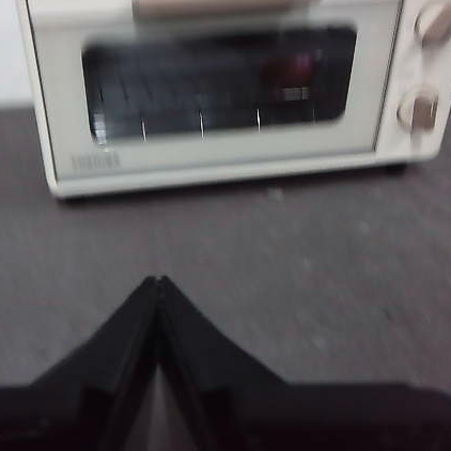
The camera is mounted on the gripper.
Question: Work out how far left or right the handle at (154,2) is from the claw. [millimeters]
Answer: left by 3 mm

